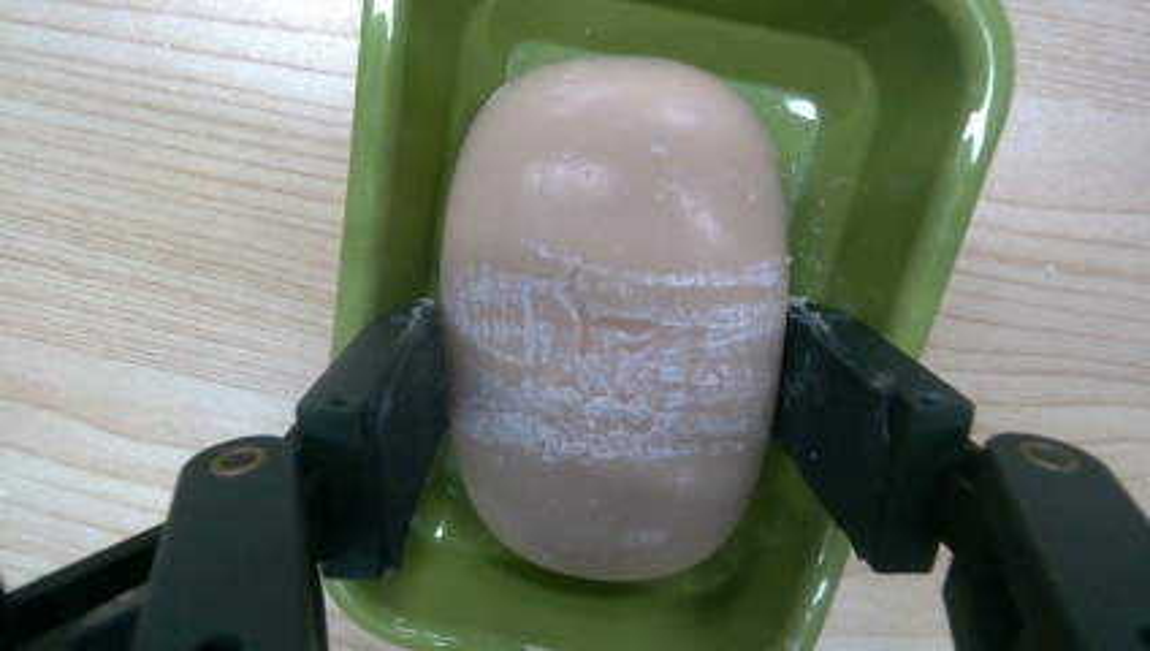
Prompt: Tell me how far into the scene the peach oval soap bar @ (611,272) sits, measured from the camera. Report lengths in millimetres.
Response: 75 millimetres

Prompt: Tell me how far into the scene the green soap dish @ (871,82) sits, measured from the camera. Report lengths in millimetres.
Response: 96 millimetres

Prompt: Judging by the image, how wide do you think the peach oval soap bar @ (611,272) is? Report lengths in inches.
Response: 2 inches

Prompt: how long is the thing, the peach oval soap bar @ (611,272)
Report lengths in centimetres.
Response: 7 centimetres

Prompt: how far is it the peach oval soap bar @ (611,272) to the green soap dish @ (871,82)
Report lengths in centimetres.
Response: 6 centimetres

